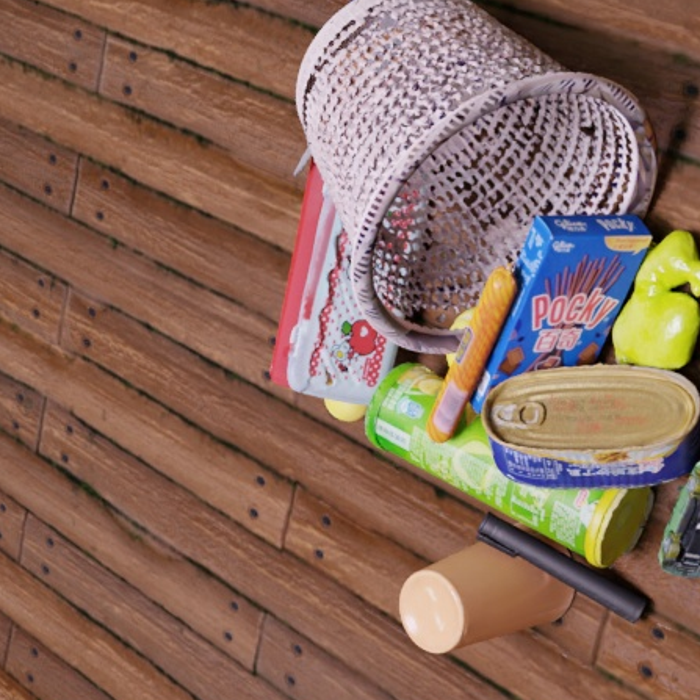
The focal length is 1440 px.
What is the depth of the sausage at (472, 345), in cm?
98.0
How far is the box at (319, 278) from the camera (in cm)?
111.1
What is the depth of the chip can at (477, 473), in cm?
104.4
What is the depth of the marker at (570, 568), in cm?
102.5
